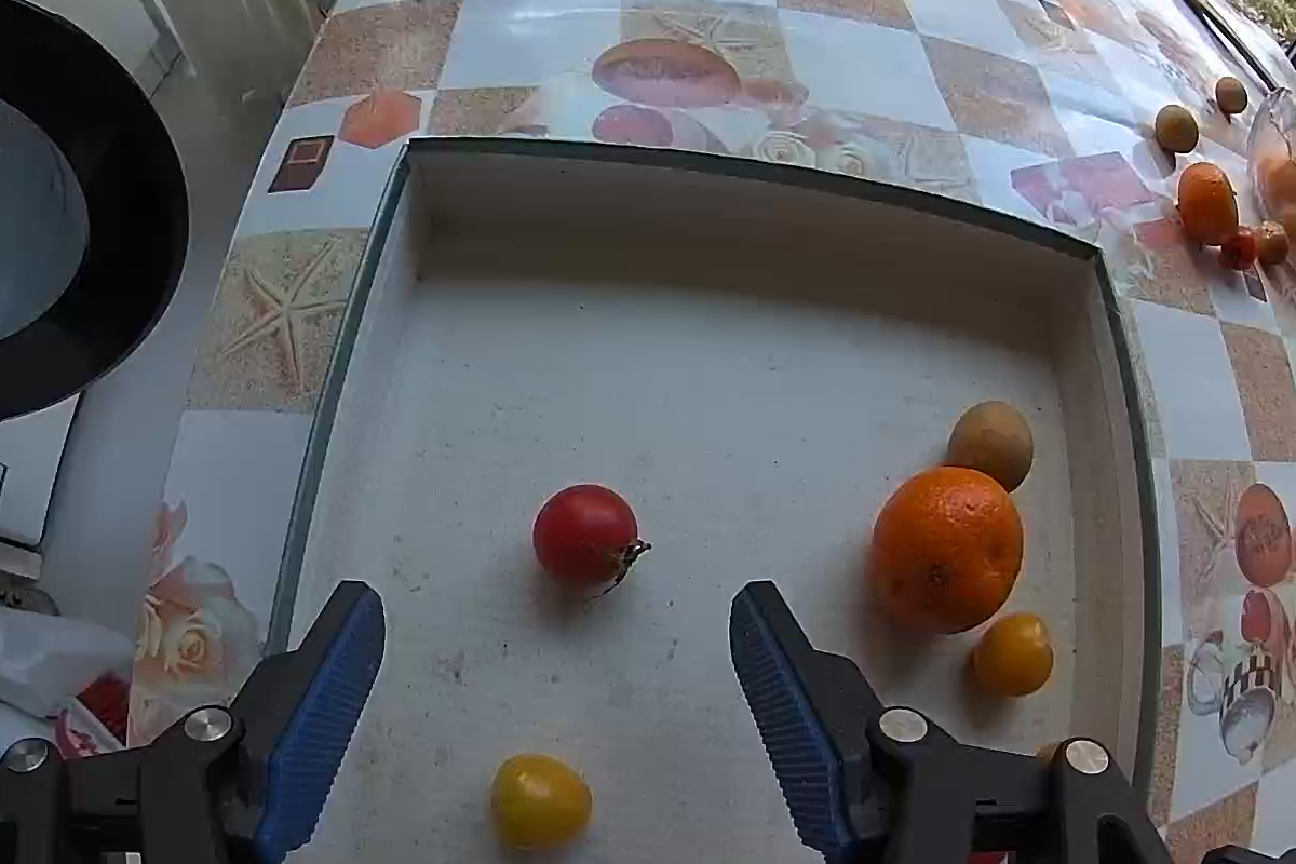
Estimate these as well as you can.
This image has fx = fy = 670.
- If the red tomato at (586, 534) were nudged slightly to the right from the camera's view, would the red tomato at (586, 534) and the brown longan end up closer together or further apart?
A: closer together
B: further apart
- A
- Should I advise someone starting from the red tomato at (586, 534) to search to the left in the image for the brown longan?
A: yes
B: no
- B
